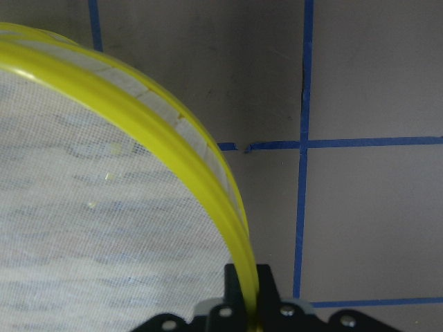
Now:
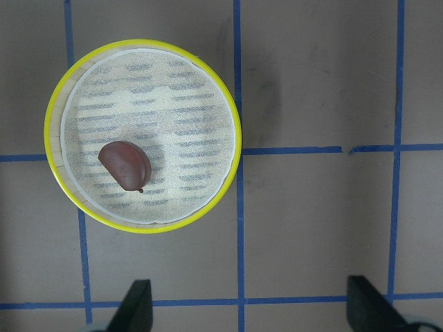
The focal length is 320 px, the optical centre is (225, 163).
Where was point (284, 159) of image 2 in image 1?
hidden
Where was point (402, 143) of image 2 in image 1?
[310, 139]
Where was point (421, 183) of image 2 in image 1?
[333, 185]
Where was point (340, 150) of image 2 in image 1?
[234, 147]
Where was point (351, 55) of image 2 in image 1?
[245, 27]
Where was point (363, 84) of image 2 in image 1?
[261, 66]
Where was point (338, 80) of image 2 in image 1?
[229, 60]
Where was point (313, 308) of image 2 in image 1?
hidden
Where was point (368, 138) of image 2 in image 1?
[268, 133]
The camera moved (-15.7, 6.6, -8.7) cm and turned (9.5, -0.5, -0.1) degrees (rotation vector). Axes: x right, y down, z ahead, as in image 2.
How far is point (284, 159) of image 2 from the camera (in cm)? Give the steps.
Same point in image 1: hidden, so can't triangulate
Depth by eye ~ 48.0 cm
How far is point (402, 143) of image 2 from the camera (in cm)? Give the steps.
Same point in image 1: (310, 139)
Lens distortion: small
With the camera's turn undone = (310, 139) rotated by (-9.5, 0.5, 0.1) degrees = (313, 192)
Shift in x = 313 - 402 = -89 px
Pixels from centre = 313 - 225 = 88 px
Depth = (focal length * move right - pixels from centre * move ahead) / shift = (320 * (-15.7) - 88 * (-8.7)) / (-89) = (-5024 - (-765.6)) / (-89) = -4258.4 / (-89) = 47.8 cm
